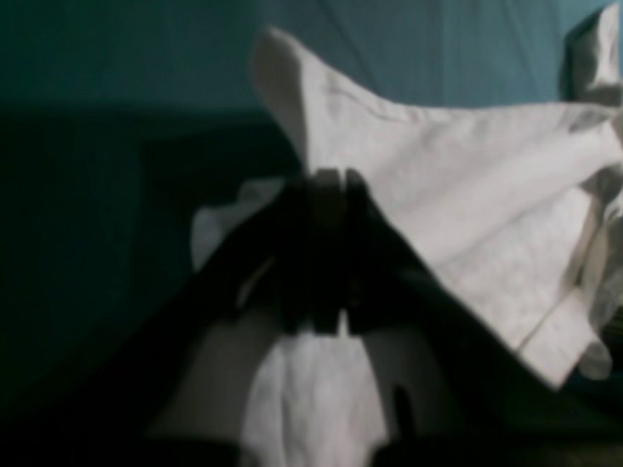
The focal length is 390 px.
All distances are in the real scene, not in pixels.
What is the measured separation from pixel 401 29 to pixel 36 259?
0.653ft

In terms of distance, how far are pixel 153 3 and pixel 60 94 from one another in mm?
43

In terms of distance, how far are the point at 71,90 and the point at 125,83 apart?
0.052 feet

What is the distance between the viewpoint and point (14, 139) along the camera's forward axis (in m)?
0.110

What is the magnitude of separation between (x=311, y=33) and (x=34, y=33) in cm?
10.4

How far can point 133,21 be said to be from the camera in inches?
4.94

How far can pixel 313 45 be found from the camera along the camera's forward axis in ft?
0.565

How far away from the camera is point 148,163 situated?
133mm

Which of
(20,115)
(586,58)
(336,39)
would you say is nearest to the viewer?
(20,115)

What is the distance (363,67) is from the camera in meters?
0.193

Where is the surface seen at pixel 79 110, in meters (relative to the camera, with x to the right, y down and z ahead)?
(-0.070, -0.037, 0.119)

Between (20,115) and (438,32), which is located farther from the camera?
(438,32)

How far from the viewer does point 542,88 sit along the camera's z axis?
328mm

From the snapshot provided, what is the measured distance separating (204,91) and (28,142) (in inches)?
2.28

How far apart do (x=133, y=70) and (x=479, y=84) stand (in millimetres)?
227

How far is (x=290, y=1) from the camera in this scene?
0.533 ft

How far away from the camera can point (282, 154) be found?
0.538 ft

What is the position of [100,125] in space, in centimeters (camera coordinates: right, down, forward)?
(-6.6, -3.4, 12.3)

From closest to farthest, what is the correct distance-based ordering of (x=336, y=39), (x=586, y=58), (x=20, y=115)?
1. (x=20, y=115)
2. (x=336, y=39)
3. (x=586, y=58)

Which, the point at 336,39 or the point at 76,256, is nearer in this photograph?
the point at 76,256

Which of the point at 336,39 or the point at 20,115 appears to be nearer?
the point at 20,115

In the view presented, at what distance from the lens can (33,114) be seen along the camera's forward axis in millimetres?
112

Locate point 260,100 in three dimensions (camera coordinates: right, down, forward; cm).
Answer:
(-2.0, -5.4, 15.6)
